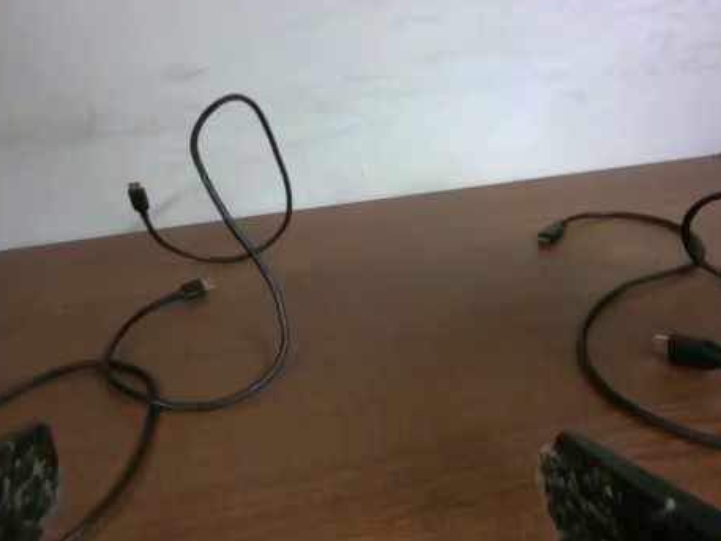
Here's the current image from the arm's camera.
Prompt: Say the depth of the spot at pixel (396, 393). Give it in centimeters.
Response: 35.0 cm.

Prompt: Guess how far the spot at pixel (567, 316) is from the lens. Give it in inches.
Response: It's roughly 16.5 in from the lens.

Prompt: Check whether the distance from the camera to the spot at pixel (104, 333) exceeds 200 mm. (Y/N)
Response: Y

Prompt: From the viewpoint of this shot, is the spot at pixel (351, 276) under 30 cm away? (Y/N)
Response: N

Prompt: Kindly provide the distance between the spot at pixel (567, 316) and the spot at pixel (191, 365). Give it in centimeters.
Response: Around 29.5 cm.

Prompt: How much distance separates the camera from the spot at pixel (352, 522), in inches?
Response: Close to 10.6 in.

